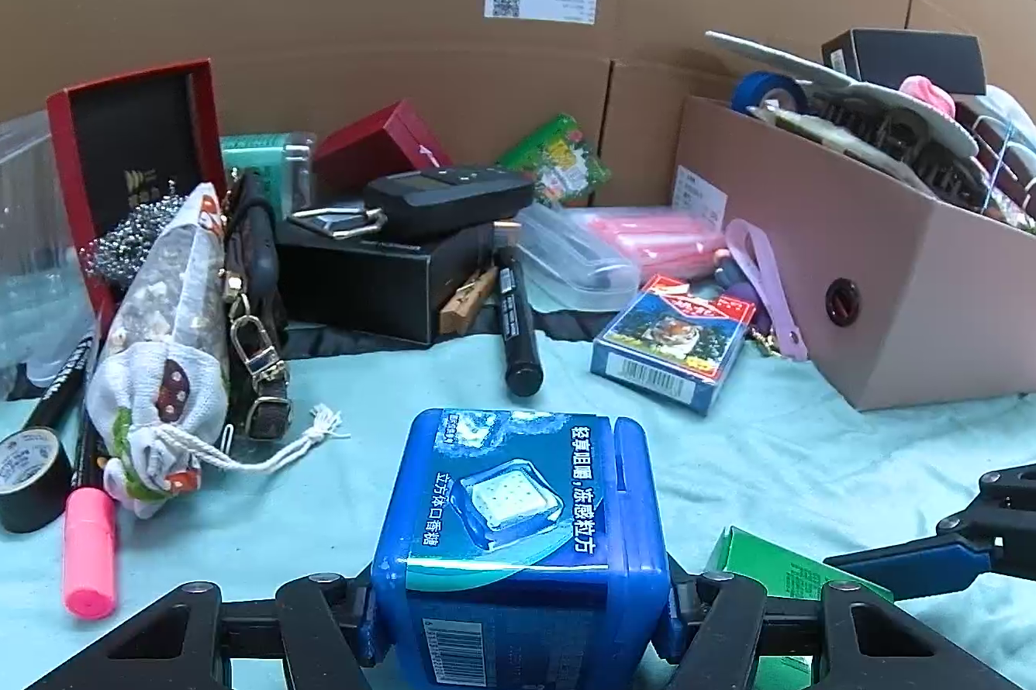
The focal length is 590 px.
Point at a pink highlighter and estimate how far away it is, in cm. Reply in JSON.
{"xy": [87, 553], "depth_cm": 13.4}
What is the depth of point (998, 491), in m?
0.14
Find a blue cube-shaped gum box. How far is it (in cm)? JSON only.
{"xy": [517, 522], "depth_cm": 10.6}
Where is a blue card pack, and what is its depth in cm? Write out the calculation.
Pixel: (673, 342)
Edge pixels: (616, 317), (735, 363)
Apparent size = √((735 − 616)² + (363 − 317)²) = 128 px
Physical size ≈ 6.1 cm
Distance from the camera = focal length × physical size ÷ apparent size = 590 × 6.1 ÷ 128 = 28.1 cm
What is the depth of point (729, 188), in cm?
36.2
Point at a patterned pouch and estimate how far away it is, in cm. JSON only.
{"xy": [160, 352], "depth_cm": 16.0}
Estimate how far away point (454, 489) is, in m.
0.11
